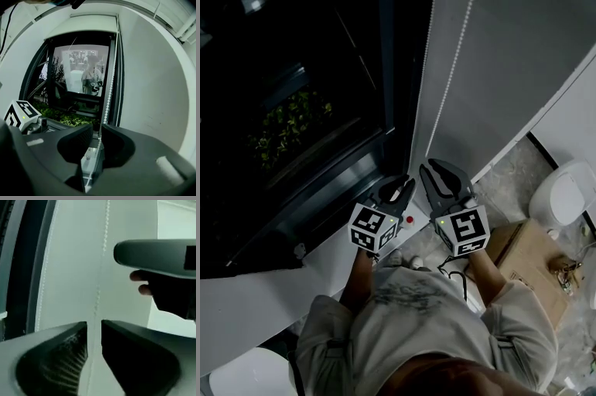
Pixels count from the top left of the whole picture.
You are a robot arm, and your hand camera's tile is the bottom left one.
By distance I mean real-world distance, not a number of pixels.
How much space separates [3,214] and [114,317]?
0.926 ft

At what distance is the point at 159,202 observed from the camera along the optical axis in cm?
146.3

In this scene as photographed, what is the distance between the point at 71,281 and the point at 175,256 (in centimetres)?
18.9

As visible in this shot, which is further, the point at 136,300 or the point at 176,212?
the point at 176,212

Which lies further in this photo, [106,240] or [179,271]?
[106,240]

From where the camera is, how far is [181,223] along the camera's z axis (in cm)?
151.9

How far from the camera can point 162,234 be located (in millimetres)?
1571

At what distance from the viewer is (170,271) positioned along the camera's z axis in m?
0.096

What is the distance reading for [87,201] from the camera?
0.207m

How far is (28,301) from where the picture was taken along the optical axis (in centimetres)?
21.8

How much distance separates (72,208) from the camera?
8.30 inches

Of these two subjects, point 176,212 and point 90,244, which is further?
point 176,212

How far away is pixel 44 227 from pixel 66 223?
0.157ft

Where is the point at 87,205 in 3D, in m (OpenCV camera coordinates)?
(-0.019, -0.190, 0.209)

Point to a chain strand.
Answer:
(106,217)

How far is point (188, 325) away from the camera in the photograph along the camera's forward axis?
1807mm

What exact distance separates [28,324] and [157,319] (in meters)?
1.898

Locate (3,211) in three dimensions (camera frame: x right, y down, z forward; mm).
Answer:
(-167, -143, 145)
